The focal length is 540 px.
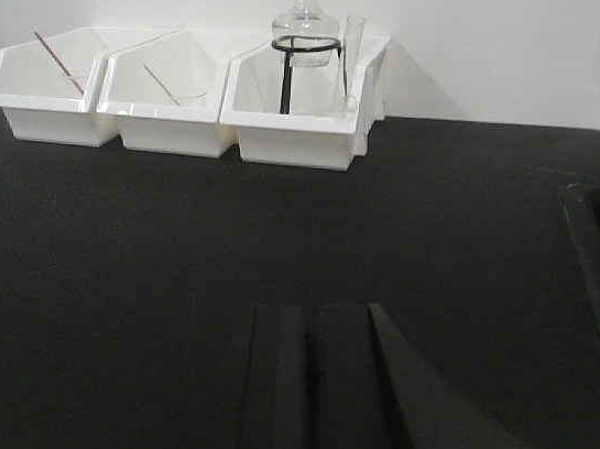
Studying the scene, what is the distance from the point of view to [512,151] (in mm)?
651

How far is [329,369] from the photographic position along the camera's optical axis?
92 mm

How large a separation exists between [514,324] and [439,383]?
0.32 meters

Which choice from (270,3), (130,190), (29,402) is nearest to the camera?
(29,402)

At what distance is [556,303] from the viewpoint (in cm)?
39.9

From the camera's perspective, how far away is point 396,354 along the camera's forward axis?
97mm

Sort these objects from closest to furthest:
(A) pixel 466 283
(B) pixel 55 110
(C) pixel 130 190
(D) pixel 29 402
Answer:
(D) pixel 29 402
(A) pixel 466 283
(C) pixel 130 190
(B) pixel 55 110

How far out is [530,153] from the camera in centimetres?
64.2

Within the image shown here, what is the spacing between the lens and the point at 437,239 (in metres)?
0.48

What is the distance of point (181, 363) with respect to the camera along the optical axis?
0.36 meters

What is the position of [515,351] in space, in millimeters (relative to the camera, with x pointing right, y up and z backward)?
(141, -83, -359)

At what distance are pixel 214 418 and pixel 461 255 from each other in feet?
1.32

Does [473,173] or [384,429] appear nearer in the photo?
[384,429]

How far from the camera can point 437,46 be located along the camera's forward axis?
71.9cm

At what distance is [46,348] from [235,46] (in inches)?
21.52

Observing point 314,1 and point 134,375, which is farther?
point 314,1

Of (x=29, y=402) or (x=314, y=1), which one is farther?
(x=314, y=1)

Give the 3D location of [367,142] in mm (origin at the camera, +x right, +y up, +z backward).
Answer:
(84, 102, -669)

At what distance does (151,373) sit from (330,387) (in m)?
0.29

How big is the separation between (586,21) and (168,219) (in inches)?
21.71

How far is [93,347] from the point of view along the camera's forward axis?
1.226ft

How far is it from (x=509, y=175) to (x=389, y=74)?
251mm

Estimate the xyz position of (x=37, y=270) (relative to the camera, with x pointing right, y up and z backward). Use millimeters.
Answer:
(-215, -37, -456)
